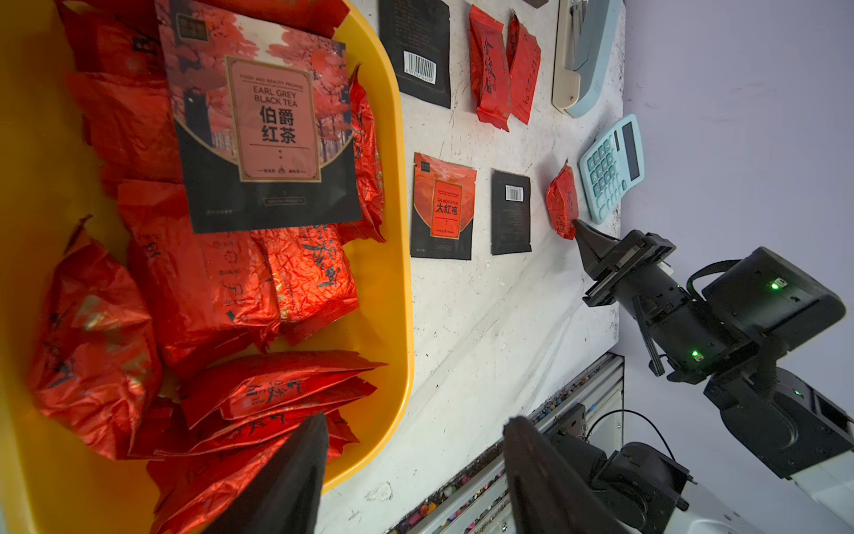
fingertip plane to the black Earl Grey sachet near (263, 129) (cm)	9.1
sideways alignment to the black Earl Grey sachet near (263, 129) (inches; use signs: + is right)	-2.9
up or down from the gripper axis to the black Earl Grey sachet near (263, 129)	up
